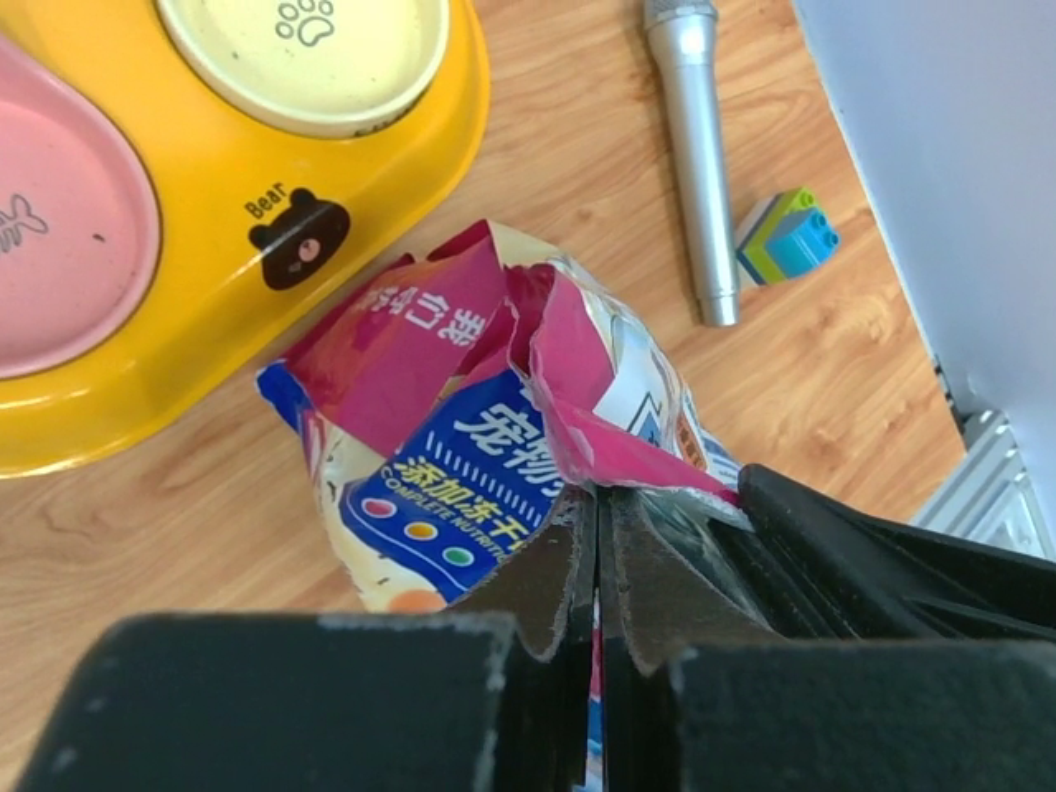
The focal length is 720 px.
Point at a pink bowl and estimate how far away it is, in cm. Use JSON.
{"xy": [23, 205], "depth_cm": 29.7}
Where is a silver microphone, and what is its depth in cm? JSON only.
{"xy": [715, 281], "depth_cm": 48.7}
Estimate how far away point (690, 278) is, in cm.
50.5
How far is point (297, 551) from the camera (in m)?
0.371
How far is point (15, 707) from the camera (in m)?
0.311
